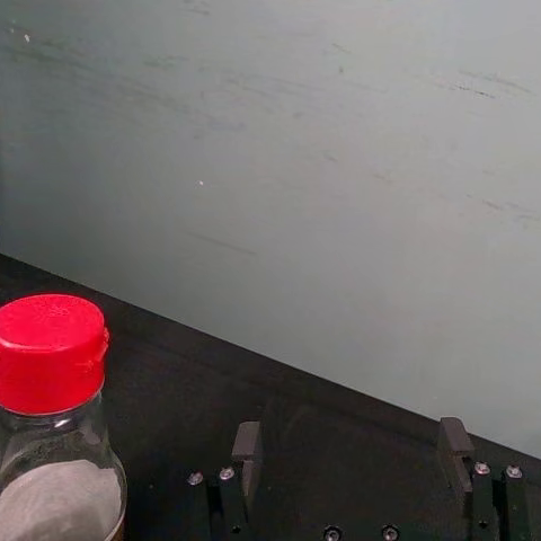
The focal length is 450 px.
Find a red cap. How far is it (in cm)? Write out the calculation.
Location: (45, 338)
Edges: (47, 294), (47, 413)
Apparent size = 413 − 294 = 119 px
True size ≈ 3.4 cm
Distance = focal length × true size ÷ apparent size = 450 × 3.4 ÷ 119 = 12.9 cm
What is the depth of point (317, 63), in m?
0.588
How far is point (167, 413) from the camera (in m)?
0.336
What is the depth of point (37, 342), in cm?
11.7
